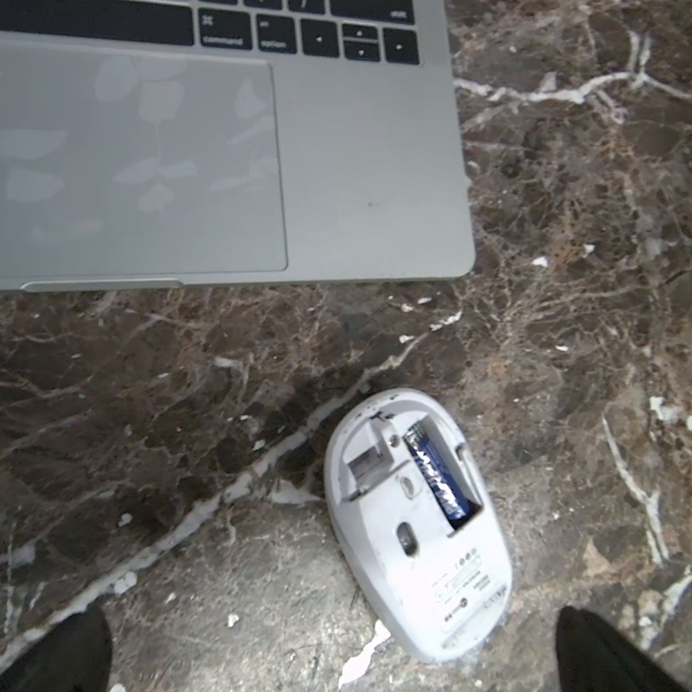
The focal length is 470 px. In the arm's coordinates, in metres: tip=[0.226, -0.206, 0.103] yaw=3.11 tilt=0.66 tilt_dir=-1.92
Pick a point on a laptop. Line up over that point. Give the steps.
Laptop: at (81, 153)
Where the gripper would land: (276, 543)
Offset right in the image ≈ -0.077 m
Offset up in the image ≈ 0.139 m
Image right, in the arm's axes = (cos(yaw), sin(yaw)) = (cos(3.11), sin(3.11)) = (-1.000, 0.032)
Image up, in the arm's axes = (-sin(yaw), cos(yaw)) = (-0.032, -1.000)
Move = offset right · image right + offset up · image up = -0.077 · (-1.000, 0.032) + 0.139 · (-0.032, -1.000) = (0.073, -0.141) m
Goal = tip + move = (0.226, -0.206) + (0.073, -0.141) = (0.299, -0.347) m
Length of the move = √(0.073² + (-0.141)²) = 0.159 m
Lined up before the move (within 0.02 m)? 0.159 ≥ 0.02, so no
